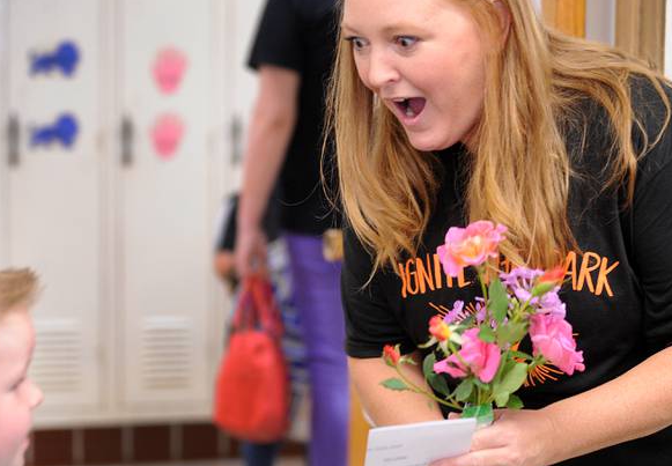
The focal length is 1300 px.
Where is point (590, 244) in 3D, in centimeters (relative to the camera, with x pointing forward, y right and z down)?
(157, 31, 1)

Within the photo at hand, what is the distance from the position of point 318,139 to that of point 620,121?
1947 mm

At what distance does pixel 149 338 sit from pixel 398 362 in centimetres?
336

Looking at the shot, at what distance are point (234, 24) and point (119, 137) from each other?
0.57 meters

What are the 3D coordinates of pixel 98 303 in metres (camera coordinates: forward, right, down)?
(4.74, -0.86, 0.26)

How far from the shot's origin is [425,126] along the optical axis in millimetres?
1613

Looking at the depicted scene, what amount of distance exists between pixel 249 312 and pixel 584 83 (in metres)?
2.21

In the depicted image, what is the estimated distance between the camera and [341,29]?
164 centimetres

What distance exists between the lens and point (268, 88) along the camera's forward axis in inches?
133

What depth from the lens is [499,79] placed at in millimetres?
1604

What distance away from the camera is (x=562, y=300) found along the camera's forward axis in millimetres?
1583

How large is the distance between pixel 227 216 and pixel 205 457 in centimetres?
129

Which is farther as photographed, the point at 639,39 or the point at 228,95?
the point at 228,95

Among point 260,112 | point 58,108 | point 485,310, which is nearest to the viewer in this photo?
point 485,310

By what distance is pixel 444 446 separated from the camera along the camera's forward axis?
1.46 meters

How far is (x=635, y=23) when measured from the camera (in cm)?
210

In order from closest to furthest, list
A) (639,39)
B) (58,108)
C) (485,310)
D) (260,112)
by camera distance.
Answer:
(485,310), (639,39), (260,112), (58,108)

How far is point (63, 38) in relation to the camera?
4.59m

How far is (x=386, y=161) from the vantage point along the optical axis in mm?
1728

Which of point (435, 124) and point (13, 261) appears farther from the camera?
point (13, 261)

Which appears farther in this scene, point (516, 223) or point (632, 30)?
point (632, 30)

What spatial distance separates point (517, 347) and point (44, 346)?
3.43 metres

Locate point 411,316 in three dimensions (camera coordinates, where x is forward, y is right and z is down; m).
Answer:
(1.70, 0.10, 0.11)
